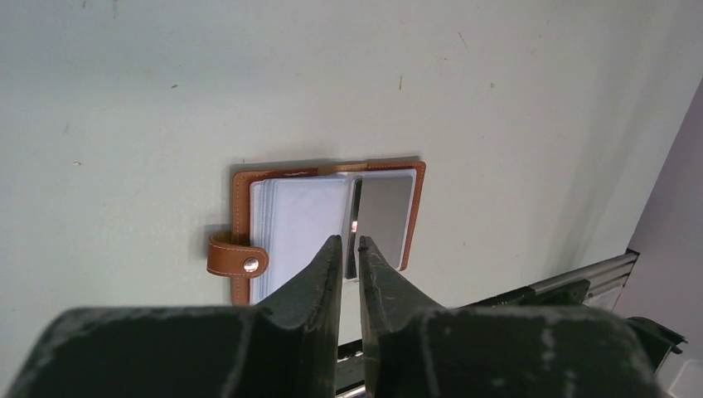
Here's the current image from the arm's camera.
**Question:** For this image, determine the depth of the card holder at 238,260. Measure in mm.
**Answer:** 225 millimeters

**Question:** Should you shift left or right to be lined up with the card holder at 238,260?
**Answer:** left

